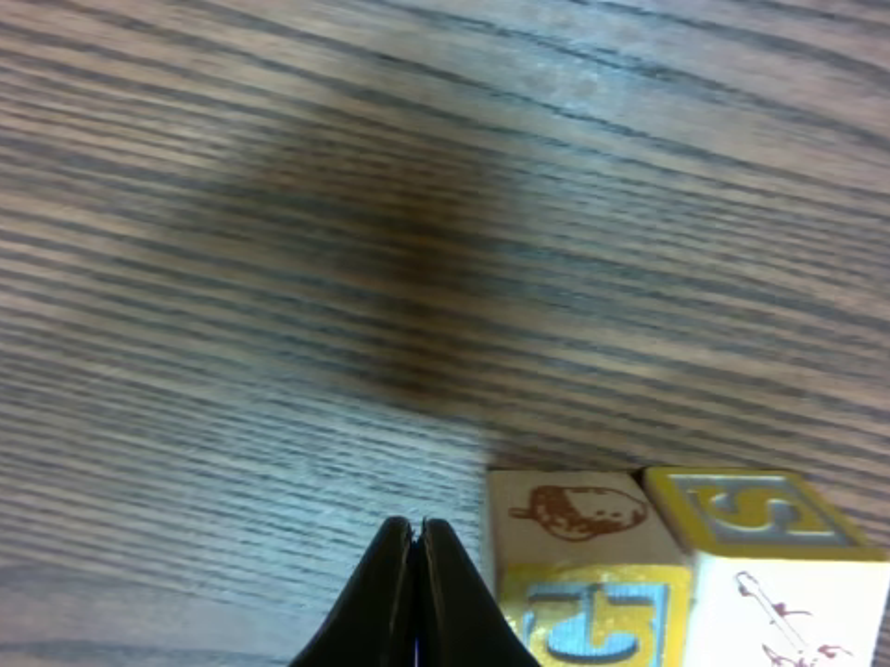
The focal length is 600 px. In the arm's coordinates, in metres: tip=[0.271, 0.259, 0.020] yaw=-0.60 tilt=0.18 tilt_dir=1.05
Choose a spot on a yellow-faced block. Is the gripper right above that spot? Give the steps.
Yellow-faced block: at (594, 573)
Spot straight below the gripper: (415, 469)
Error right in the picture ≈ 0.028 m
Error up in the picture ≈ -0.002 m
Picture right, in the arm's axes = (cos(yaw), sin(yaw)) = (cos(-0.60), sin(-0.60)) = (0.825, -0.565)
Picture up, in the arm's axes = (-sin(yaw), cos(yaw)) = (0.565, 0.825)
Move = error right · picture right + error up · picture up = 0.028 · (0.825, -0.565) + (-0.002) · (0.565, 0.825) = (0.022, -0.017) m
Target = tip + move = (0.271, 0.259) + (0.022, -0.017) = (0.293, 0.242) m
Length of the move = √(0.022² + (-0.017)²) = 0.028 m
Lined up (within 0.02 m)? 0.028 ≥ 0.02, so no
